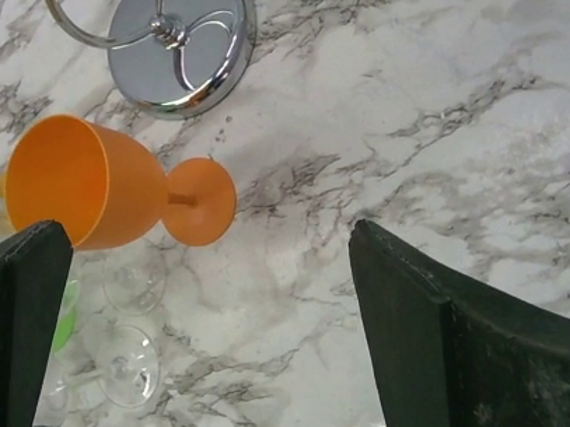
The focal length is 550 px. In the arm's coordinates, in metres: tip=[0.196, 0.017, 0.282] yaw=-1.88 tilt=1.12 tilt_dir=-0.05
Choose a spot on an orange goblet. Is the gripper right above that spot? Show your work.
Orange goblet: at (77, 174)
Where the gripper would land: (404, 249)
Offset right in the image ≈ -0.182 m
Offset up in the image ≈ 0.051 m
Image right, in the arm's axes = (cos(yaw), sin(yaw)) = (cos(-1.88), sin(-1.88)) = (-0.304, -0.953)
Image up, in the arm's axes = (-sin(yaw), cos(yaw)) = (0.953, -0.304)
Move = offset right · image right + offset up · image up = -0.182 · (-0.304, -0.953) + 0.051 · (0.953, -0.304) = (0.104, 0.158) m
Goal = tip + move = (0.196, 0.017) + (0.104, 0.158) = (0.300, 0.175) m
Length of the move = √(0.104² + 0.158²) = 0.189 m
Lined up (within 0.02 m)? 0.189 ≥ 0.02, so no
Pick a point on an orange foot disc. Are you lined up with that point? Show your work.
Orange foot disc: at (196, 223)
Where the gripper would land: (404, 249)
Offset right in the image ≈ -0.168 m
Offset up in the image ≈ 0.025 m
Image right, in the arm's axes = (cos(yaw), sin(yaw)) = (cos(-1.88), sin(-1.88)) = (-0.304, -0.953)
Image up, in the arm's axes = (-sin(yaw), cos(yaw)) = (0.953, -0.304)
Move = offset right · image right + offset up · image up = -0.168 · (-0.304, -0.953) + 0.025 · (0.953, -0.304) = (0.075, 0.153) m
Goal = tip + move = (0.196, 0.017) + (0.075, 0.153) = (0.271, 0.170) m
Length of the move = √(0.075² + 0.153²) = 0.170 m
Lined up (within 0.02 m)? 0.170 ≥ 0.02, so no
